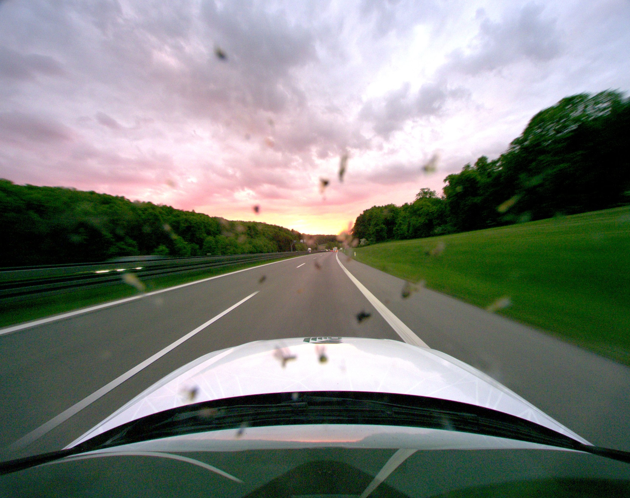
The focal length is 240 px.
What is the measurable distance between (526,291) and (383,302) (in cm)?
378

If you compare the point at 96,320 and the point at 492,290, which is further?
the point at 492,290

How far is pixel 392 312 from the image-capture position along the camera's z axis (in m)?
5.73

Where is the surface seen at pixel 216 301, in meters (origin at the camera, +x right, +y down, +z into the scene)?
(-3.14, 1.62, 7.17)

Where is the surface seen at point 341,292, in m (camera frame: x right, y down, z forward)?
(0.78, 1.59, 8.37)

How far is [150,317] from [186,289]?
439cm

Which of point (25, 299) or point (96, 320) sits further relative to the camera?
point (25, 299)

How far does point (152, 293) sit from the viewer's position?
28.7 feet

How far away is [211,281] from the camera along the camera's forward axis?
12.0 meters

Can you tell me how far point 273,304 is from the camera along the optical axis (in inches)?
268

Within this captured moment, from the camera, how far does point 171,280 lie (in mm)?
11961

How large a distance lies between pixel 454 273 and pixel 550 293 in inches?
217

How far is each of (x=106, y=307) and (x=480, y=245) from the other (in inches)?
640

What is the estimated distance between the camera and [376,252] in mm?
31545

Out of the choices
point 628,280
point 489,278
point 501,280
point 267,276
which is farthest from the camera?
point 267,276

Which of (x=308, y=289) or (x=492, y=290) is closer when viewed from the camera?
(x=492, y=290)

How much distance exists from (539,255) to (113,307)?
1369cm

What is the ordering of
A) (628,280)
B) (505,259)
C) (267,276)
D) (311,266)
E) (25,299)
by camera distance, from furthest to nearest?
1. (311,266)
2. (267,276)
3. (505,259)
4. (25,299)
5. (628,280)

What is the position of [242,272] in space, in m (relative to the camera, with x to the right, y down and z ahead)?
(-5.34, 1.73, 16.34)

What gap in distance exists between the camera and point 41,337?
4.31 metres

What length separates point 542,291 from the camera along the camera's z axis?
608 cm

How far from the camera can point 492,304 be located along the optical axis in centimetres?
586

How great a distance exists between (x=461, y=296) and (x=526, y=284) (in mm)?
1645
